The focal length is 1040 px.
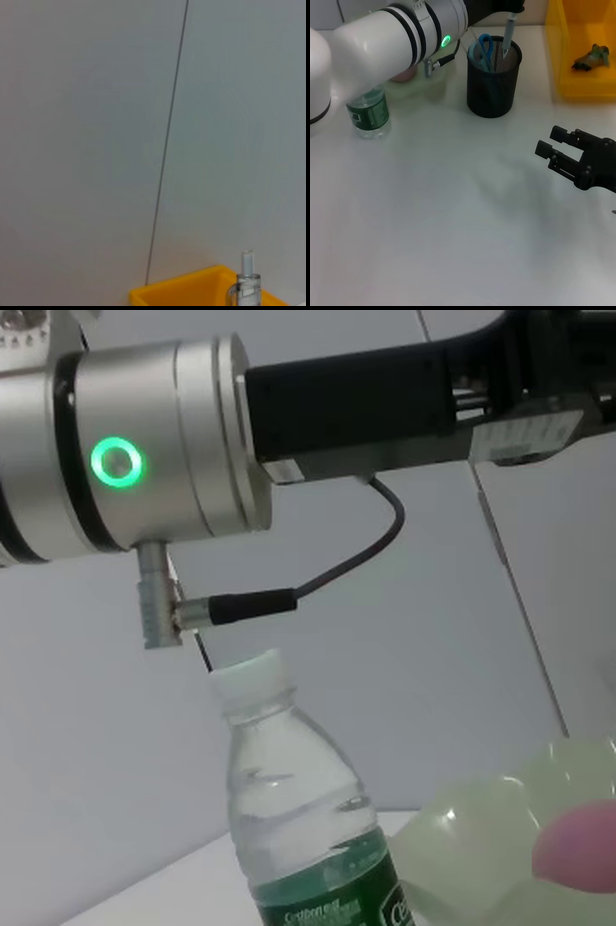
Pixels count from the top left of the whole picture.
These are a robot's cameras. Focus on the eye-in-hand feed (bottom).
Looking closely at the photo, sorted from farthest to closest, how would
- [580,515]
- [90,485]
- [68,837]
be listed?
[68,837] → [580,515] → [90,485]

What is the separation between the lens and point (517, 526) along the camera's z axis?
2.039 feet

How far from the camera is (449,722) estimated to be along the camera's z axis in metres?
0.729

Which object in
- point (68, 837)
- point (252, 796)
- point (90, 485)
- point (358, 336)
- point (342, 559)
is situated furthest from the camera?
point (68, 837)

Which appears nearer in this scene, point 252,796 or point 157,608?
point 157,608

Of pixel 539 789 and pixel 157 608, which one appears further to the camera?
pixel 539 789

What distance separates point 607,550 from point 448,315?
0.554 ft

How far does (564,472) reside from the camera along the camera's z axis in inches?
22.85

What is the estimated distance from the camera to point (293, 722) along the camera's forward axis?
429mm

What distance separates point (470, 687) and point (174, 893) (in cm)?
29.2

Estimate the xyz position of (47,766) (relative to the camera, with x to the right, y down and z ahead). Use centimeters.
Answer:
(-21.2, 12.2, 87.9)

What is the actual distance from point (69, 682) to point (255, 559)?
0.191 m

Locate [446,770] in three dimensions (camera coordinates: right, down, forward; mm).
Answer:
(100, 110, 749)

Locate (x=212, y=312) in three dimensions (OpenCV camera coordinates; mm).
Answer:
(-72, -231, 799)

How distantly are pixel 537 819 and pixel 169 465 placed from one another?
1.150 ft

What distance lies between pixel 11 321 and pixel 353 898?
0.245 meters

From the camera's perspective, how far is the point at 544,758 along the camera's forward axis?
0.593 meters

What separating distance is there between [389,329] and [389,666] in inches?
9.60

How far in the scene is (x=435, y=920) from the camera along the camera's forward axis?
454 mm

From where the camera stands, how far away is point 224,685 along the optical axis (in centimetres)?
42.7

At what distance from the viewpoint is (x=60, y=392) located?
0.306m

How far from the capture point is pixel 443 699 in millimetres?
728

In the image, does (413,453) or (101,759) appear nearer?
(413,453)
